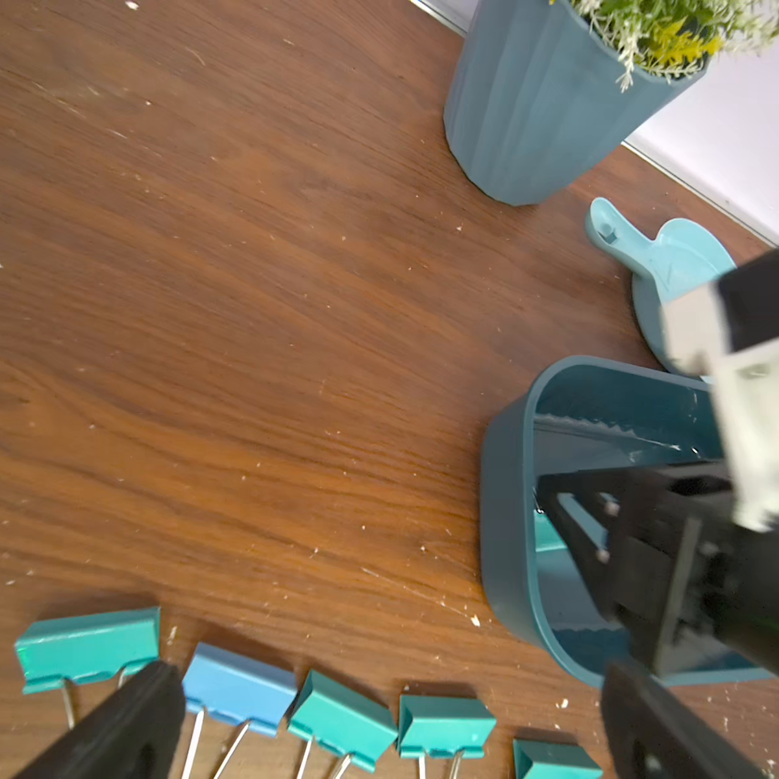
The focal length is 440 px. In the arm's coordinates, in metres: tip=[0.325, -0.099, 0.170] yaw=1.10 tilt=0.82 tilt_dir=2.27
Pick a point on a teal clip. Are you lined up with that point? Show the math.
Teal clip: at (343, 720)
Going straight down, the gripper lands at: (274, 590)
Gap right in the image ≈ 0.036 m
Gap up in the image ≈ -0.058 m
Image right, in the arm's axes = (cos(yaw), sin(yaw)) = (cos(1.10), sin(1.10)) = (0.454, 0.891)
Image up, in the arm's axes = (-sin(yaw), cos(yaw)) = (-0.891, 0.454)
Move = gap right · image right + gap up · image up = 0.036 · (0.454, 0.891) + (-0.058) · (-0.891, 0.454) = (0.068, 0.006) m
Target = tip + move = (0.325, -0.099) + (0.068, 0.006) = (0.393, -0.093) m
Distance to move = √(0.068² + 0.006²) = 0.068 m
Lined up (within 0.02 m)? 0.068 ≥ 0.02, so no
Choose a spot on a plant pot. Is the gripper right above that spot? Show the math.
Plant pot: at (538, 109)
Going straight down, the gripper lands at: (274, 590)
Gap right in the image ≈ 0.125 m
Gap up in the image ≈ 0.257 m
Image right, in the arm's axes = (cos(yaw), sin(yaw)) = (cos(1.10), sin(1.10)) = (0.454, 0.891)
Image up, in the arm's axes = (-sin(yaw), cos(yaw)) = (-0.891, 0.454)
Move = gap right · image right + gap up · image up = 0.125 · (0.454, 0.891) + 0.257 · (-0.891, 0.454) = (-0.172, 0.228) m
Target = tip + move = (0.325, -0.099) + (-0.172, 0.228) = (0.153, 0.129) m
Distance to move = √((-0.172)² + 0.228²) = 0.286 m
Lined up (within 0.02 m)? 0.286 ≥ 0.02, so no
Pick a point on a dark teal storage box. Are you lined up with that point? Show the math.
Dark teal storage box: at (603, 412)
Going straight down, the gripper lands at: (274, 590)
Gap right in the image ≈ 0.224 m
Gap up in the image ≈ 0.107 m
Image right, in the arm's axes = (cos(yaw), sin(yaw)) = (cos(1.10), sin(1.10)) = (0.454, 0.891)
Image up, in the arm's axes = (-sin(yaw), cos(yaw)) = (-0.891, 0.454)
Move = gap right · image right + gap up · image up = 0.224 · (0.454, 0.891) + 0.107 · (-0.891, 0.454) = (0.006, 0.248) m
Target = tip + move = (0.325, -0.099) + (0.006, 0.248) = (0.331, 0.149) m
Distance to move = √(0.006² + 0.248²) = 0.248 m
Lined up (within 0.02 m)? 0.248 ≥ 0.02, so no
